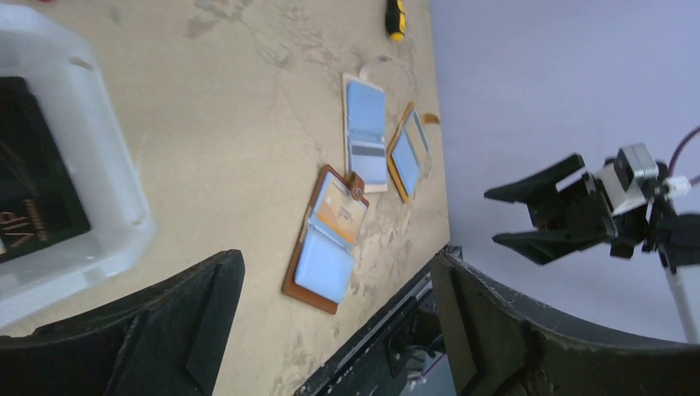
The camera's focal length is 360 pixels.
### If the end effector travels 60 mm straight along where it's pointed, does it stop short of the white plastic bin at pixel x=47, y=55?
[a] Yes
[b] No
[a] Yes

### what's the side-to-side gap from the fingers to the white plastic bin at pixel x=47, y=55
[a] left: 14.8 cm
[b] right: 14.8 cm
[a] left: 14.8 cm

